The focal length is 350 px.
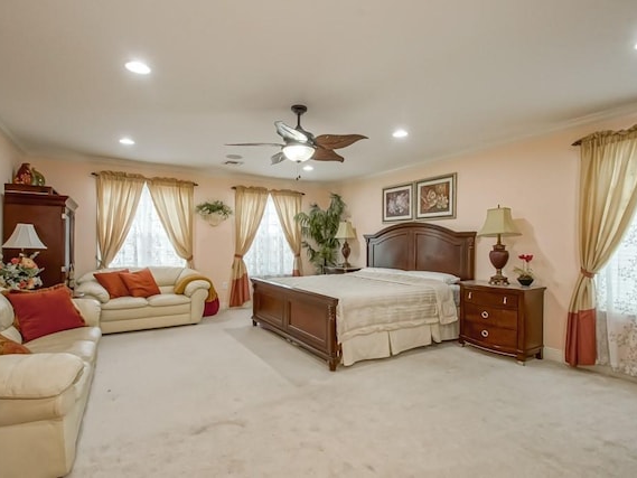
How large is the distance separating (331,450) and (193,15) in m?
2.74

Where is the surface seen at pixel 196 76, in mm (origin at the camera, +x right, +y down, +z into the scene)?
(-972, -1292, 2806)

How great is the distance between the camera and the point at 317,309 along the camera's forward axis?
389cm

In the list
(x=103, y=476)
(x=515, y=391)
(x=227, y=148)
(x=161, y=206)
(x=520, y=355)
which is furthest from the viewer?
(x=161, y=206)

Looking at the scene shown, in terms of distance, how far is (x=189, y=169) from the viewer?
6.31m

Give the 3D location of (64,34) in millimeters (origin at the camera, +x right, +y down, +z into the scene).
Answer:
(-1611, -1298, 2231)

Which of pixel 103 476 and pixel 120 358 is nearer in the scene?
pixel 103 476

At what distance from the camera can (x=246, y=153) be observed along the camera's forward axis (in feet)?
17.1

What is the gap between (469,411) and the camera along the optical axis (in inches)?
107

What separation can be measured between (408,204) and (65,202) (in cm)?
491

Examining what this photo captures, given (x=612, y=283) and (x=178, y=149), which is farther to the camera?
(x=178, y=149)

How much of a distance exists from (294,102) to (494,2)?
1819 millimetres

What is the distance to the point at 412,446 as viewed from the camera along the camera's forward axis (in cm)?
225

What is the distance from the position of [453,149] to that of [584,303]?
8.14 feet

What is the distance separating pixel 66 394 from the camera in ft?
6.25

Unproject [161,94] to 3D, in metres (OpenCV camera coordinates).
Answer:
(-1.40, -1.29, 3.15)

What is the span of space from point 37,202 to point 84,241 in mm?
1445

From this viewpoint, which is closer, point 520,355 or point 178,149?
point 520,355

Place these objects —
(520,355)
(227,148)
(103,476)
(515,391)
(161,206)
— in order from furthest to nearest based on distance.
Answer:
(161,206) → (227,148) → (520,355) → (515,391) → (103,476)

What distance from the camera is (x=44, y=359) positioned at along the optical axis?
1914mm

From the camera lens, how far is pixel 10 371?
1.80 metres

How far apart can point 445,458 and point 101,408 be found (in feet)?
8.28

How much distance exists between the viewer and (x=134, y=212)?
19.0 ft
